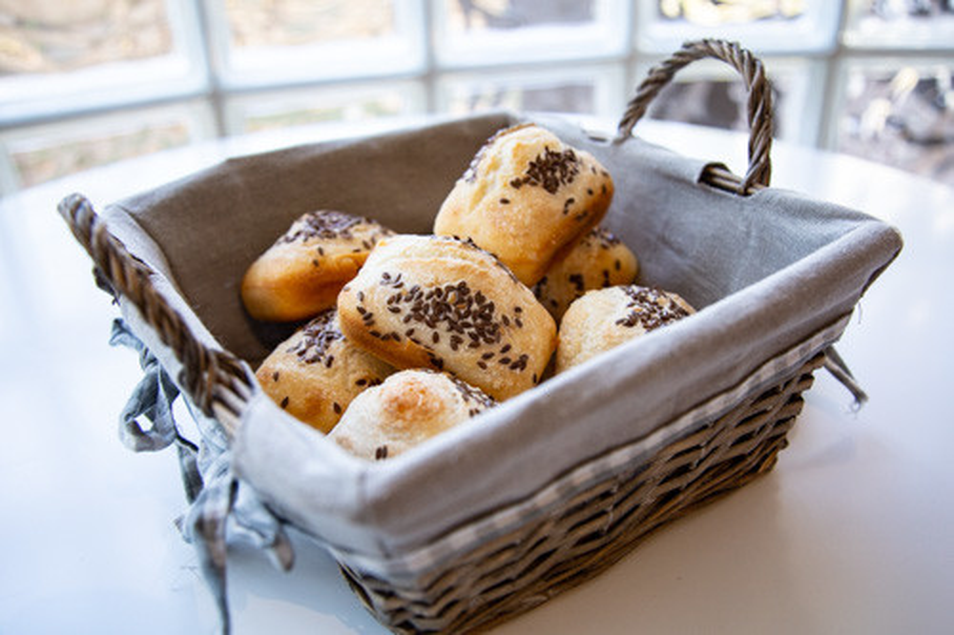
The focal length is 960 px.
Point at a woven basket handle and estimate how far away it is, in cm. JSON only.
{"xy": [170, 327], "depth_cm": 30.1}
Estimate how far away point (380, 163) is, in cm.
54.0
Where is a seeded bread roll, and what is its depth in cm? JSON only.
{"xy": [449, 313], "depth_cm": 39.9}
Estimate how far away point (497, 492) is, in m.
0.278
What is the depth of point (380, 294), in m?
0.403
